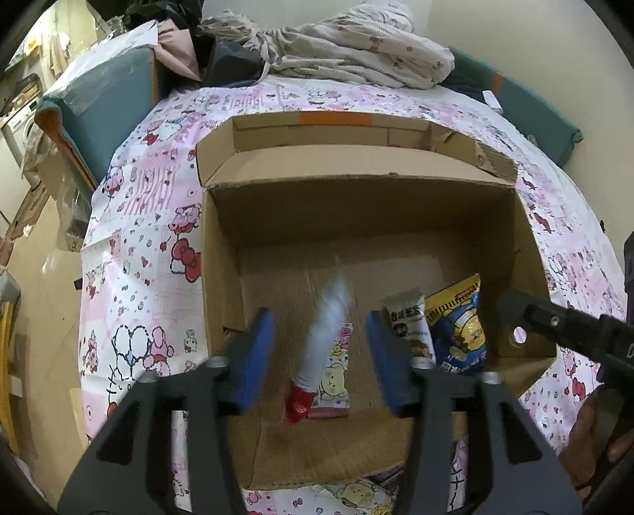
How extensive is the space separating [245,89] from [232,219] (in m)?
0.644

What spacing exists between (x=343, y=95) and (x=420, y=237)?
1.721ft

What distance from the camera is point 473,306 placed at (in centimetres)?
19.7

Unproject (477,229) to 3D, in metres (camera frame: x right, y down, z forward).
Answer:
(0.191, -0.030, 0.249)

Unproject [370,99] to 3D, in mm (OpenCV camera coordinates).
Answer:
(145, -429, 570)

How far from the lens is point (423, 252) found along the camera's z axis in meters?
0.257

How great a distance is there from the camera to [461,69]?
2.735 feet

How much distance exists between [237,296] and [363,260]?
0.127 meters

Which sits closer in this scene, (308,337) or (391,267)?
(308,337)

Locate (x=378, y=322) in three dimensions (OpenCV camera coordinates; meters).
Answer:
(0.028, 0.032, 0.109)

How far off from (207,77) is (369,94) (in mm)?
498

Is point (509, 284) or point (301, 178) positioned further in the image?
point (509, 284)

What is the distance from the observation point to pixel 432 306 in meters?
0.218

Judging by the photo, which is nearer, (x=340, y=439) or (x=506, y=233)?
(x=340, y=439)

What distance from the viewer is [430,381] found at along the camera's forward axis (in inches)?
2.56

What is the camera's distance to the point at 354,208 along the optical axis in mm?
189

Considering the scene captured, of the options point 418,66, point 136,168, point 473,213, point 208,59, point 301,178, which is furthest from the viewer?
point 418,66

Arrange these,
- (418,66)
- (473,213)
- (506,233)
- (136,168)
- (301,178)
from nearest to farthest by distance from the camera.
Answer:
(301,178), (506,233), (473,213), (136,168), (418,66)

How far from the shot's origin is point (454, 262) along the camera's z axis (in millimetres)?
259

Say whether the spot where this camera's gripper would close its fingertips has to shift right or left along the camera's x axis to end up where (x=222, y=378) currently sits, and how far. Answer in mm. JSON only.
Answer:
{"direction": "left", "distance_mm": 33}

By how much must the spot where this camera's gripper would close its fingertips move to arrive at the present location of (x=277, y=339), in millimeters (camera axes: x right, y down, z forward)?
(-36, 41, 76)

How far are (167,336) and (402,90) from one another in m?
0.986

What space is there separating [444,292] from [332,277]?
0.377 feet

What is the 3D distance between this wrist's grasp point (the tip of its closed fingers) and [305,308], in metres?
0.091

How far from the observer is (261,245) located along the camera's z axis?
0.227 metres

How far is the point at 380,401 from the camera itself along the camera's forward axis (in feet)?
0.630

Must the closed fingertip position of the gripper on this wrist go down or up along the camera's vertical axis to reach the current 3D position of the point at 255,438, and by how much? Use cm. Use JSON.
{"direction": "down", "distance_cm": 10.3}
